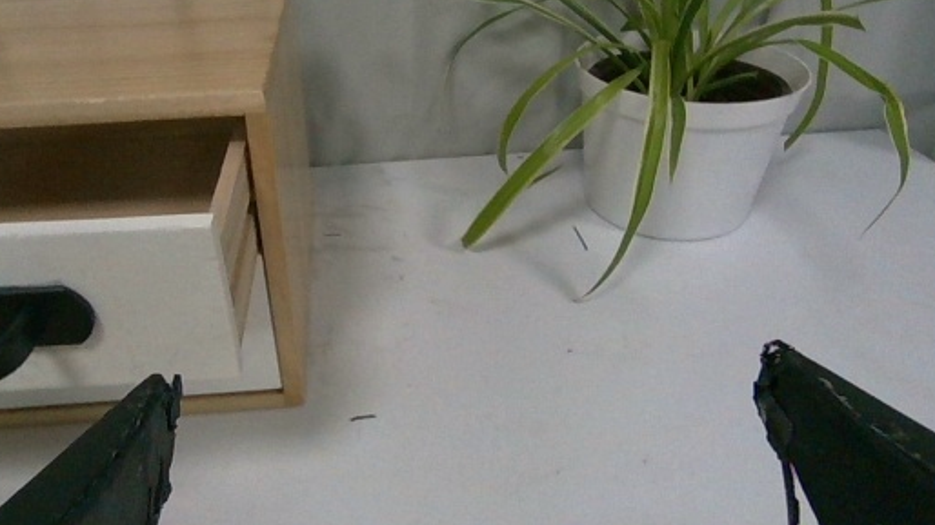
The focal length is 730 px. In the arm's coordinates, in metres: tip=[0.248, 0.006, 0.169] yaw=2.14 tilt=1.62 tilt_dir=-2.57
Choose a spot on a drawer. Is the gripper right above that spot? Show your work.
Drawer: pixel (146, 271)
Going straight down, the gripper lands: below the image
Gap right in the image ≈ -0.100 m
Gap up in the image ≈ 0.157 m
Image right, in the arm's axes = (cos(yaw), sin(yaw)) = (cos(2.14), sin(2.14)) = (-0.539, 0.842)
Image up, in the arm's axes = (-sin(yaw), cos(yaw)) = (-0.842, -0.539)
Move = gap right * image right + gap up * image up = -0.100 * (-0.539, 0.842) + 0.157 * (-0.842, -0.539) = (-0.078, -0.169) m
Target = tip + move = (0.248, 0.006) + (-0.078, -0.169) = (0.170, -0.163) m
Distance to move = sqrt((-0.078)^2 + (-0.169)^2) = 0.186 m
Lined up (within 0.02 m)? 0.186 >= 0.02, so no
